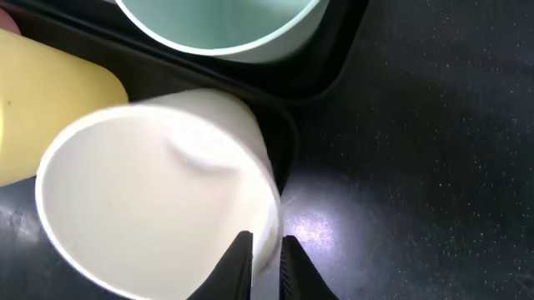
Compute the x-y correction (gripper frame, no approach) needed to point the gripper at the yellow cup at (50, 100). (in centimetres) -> 9.3cm left and 3.9cm up
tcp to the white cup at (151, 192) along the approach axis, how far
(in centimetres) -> 2.8cm
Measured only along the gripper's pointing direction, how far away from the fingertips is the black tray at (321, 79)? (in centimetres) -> 8.6cm
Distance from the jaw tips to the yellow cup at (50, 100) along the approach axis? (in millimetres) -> 38mm
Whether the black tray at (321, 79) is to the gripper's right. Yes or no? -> Yes
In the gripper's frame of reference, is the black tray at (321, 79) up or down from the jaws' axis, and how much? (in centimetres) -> 3.7cm up
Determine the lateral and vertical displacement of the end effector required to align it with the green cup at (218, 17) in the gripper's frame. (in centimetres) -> 2.9cm left and 6.8cm up
